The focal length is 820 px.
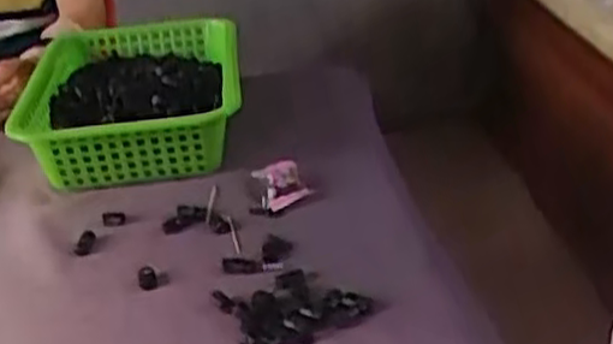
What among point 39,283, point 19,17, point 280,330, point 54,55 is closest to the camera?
point 280,330

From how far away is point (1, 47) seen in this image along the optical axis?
3.754ft

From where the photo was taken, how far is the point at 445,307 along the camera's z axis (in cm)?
60.6

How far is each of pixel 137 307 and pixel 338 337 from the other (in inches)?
6.57

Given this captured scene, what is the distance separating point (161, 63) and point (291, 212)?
0.961 feet

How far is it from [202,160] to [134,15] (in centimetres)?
23.4

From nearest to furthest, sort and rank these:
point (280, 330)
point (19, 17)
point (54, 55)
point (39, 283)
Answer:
1. point (280, 330)
2. point (39, 283)
3. point (54, 55)
4. point (19, 17)

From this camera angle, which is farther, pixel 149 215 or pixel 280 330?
pixel 149 215

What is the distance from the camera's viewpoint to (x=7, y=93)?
0.95 m

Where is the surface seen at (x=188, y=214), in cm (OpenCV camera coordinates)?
(-10.9, 3.9, 75.4)

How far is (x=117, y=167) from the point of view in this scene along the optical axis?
0.79 m

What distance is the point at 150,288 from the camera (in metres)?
0.67

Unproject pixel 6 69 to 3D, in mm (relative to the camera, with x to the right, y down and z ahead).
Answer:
(-345, -118, 952)

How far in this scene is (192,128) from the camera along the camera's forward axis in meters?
0.76

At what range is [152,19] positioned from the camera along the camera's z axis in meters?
1.00

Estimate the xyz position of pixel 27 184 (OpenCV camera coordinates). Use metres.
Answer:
(-0.281, 0.013, 0.828)

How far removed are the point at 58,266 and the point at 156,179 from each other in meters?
0.16

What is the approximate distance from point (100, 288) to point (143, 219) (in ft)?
0.35

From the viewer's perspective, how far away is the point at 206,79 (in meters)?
0.92

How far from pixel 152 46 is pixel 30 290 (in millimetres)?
435

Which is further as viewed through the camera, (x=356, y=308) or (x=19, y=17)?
(x=19, y=17)

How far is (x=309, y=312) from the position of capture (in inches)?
23.93

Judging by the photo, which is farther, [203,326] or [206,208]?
[206,208]
